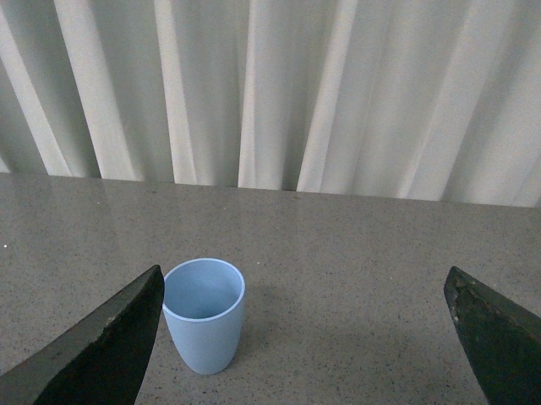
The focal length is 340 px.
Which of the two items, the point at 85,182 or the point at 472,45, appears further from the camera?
the point at 85,182

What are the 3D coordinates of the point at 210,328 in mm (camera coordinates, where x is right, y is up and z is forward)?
(-51, -104, 288)

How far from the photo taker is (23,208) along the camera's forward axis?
604mm

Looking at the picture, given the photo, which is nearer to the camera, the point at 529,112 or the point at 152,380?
the point at 152,380

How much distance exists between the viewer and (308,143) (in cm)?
60.4

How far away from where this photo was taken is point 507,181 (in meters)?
0.62

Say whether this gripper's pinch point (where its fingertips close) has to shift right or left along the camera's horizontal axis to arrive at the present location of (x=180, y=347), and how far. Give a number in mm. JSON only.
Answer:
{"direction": "left", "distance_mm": 93}

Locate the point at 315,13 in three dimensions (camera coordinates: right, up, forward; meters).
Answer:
(0.069, 0.292, 0.505)

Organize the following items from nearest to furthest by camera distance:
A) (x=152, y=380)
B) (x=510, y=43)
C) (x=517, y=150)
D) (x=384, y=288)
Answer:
1. (x=152, y=380)
2. (x=384, y=288)
3. (x=510, y=43)
4. (x=517, y=150)

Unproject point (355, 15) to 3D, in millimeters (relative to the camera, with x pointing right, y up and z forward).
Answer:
(122, 275, 479)

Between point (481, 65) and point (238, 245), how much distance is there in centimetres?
46.3

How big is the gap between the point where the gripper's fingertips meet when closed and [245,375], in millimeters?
291

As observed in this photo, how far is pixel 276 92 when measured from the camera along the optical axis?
55.1cm

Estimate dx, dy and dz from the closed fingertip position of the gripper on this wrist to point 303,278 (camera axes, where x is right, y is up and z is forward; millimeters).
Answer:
(37, -77, 369)

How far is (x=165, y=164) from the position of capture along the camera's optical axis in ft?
2.23

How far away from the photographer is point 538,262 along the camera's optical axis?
1.681ft

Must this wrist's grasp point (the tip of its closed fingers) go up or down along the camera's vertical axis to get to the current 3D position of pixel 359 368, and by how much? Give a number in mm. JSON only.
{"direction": "down", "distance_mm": 150}

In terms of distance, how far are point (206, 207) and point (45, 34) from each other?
39.8 centimetres

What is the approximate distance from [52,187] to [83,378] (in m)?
0.73

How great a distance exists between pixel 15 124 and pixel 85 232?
0.31m

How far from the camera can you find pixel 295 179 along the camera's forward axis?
2.215 ft

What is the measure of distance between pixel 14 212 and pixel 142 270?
0.31 m

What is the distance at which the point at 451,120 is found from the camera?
1.841 feet

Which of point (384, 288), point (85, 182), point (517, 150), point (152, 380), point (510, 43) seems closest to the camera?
point (152, 380)

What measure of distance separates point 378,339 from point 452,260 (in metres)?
0.21

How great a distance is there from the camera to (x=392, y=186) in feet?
2.18

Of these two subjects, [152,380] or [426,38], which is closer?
[152,380]
